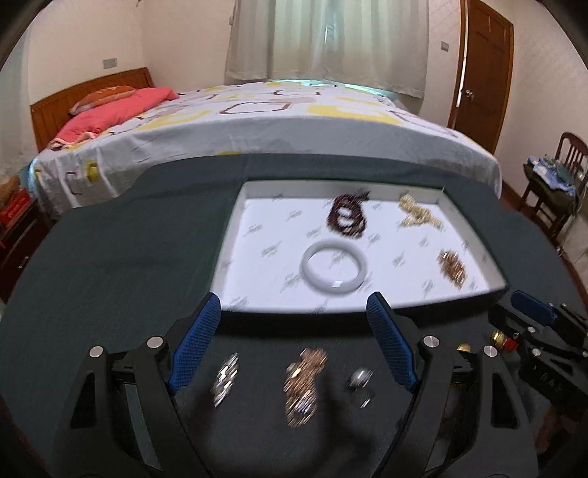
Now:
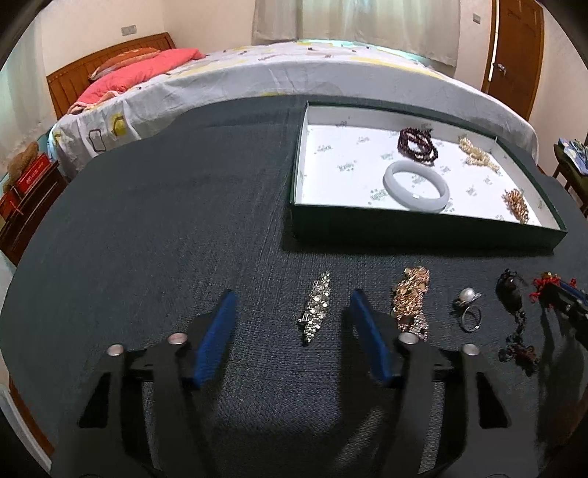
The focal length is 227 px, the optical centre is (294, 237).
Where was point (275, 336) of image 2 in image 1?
[196, 398]
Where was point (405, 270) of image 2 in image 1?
[302, 354]
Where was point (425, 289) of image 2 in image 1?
[318, 370]
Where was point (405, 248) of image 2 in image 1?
[307, 332]
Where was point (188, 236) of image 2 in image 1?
[139, 315]
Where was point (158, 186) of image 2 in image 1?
[118, 262]
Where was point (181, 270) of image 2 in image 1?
[135, 342]
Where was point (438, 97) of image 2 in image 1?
[391, 144]
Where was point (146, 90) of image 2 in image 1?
[116, 139]
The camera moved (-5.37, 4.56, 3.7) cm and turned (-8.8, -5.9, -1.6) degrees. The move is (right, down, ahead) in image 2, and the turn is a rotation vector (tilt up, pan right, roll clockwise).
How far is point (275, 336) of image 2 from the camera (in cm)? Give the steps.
Match in image 1: (196, 398)
Lens distortion: too large to triangulate
Depth ≈ 11.9 cm
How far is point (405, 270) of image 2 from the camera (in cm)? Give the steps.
Match in image 1: (302, 354)
Lens distortion: too large to triangulate
Depth ≈ 14.0 cm
